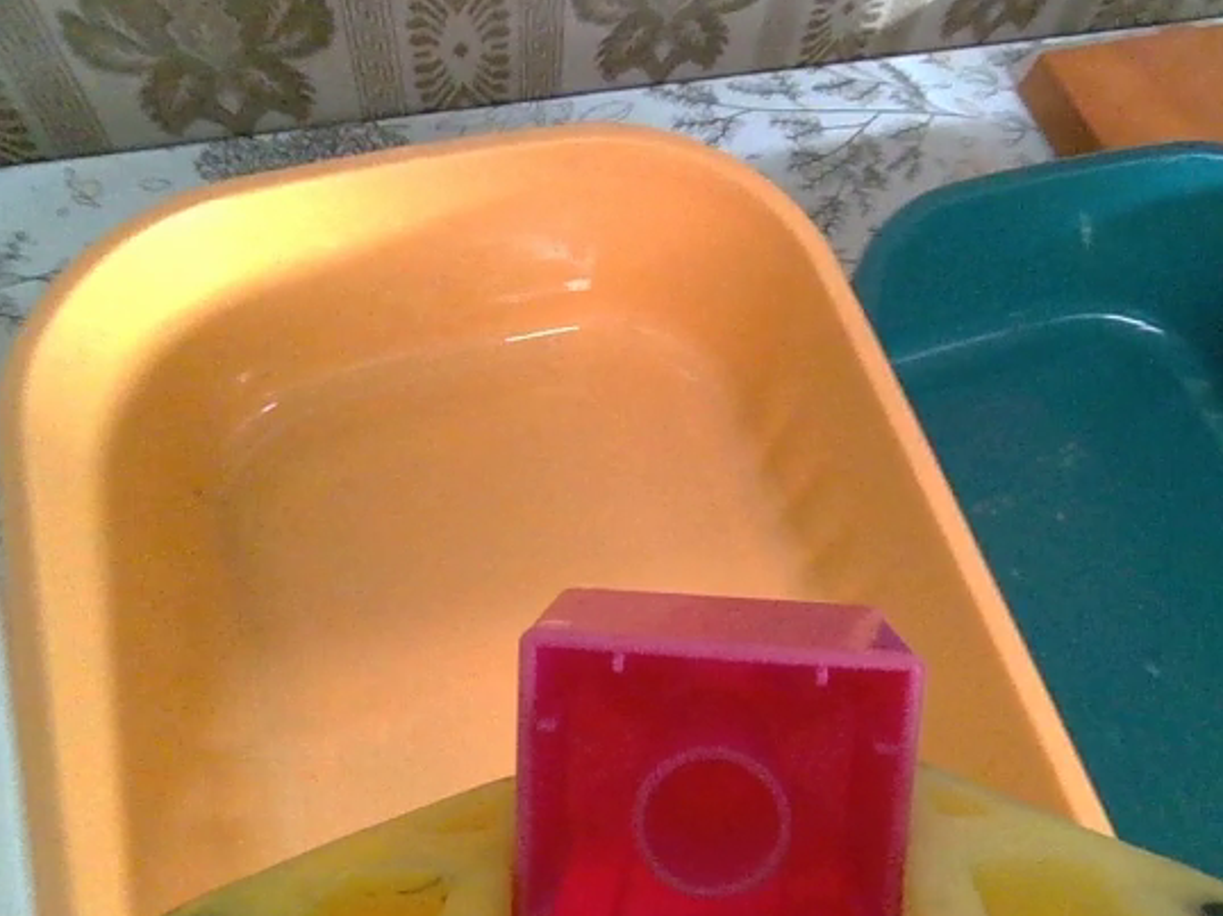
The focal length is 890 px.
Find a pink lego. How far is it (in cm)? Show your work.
Location: (714, 780)
Opposite edges: (519, 797), (908, 819)
Size in pixels = sqrt((908 - 519)^2 + (819 - 797)^2) = 390 px
Physical size ≈ 3.1 cm
Depth = focal length * physical size / size in pixels = 890 * 3.1 / 390 = 7.1 cm
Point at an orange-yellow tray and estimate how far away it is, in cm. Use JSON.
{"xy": [346, 410], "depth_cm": 22.8}
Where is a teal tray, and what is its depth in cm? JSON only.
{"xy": [1149, 344], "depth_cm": 28.5}
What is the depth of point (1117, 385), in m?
0.28
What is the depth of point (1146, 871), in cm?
6.8
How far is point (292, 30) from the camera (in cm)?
25.5
